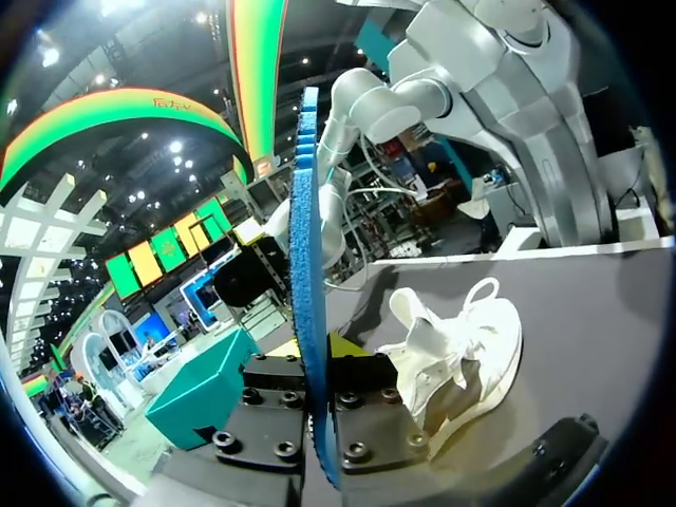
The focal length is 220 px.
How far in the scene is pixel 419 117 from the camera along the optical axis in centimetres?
43.8

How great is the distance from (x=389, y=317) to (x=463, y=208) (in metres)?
2.084

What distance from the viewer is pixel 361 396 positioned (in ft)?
0.215

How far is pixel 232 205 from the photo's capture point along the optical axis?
6.150 m

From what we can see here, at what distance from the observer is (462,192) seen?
318.7 centimetres

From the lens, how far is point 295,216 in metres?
0.065

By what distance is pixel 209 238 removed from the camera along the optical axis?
240.9 centimetres

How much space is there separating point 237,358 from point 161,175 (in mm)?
5925

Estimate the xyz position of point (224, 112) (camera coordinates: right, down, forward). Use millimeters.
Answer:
(-2548, -3366, 4143)

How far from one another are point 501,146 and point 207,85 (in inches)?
204.37

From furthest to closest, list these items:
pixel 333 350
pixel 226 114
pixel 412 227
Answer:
pixel 226 114 > pixel 412 227 > pixel 333 350

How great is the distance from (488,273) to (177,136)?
555.3 cm

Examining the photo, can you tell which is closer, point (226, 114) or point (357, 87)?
point (357, 87)

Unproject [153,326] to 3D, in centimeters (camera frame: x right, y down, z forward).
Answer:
(-525.1, 219.5, 481.6)

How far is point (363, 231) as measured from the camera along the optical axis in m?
2.710

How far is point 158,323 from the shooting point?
497.8 cm

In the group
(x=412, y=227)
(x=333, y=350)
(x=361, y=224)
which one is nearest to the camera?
(x=333, y=350)

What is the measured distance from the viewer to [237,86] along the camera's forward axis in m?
3.224

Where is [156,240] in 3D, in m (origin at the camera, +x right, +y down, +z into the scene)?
(-5.368, -0.390, 5.371)

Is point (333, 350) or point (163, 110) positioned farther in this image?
point (163, 110)

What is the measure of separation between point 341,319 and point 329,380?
2.019ft

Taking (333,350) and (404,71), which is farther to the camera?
(404,71)

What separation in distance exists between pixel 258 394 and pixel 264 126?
590.6 centimetres
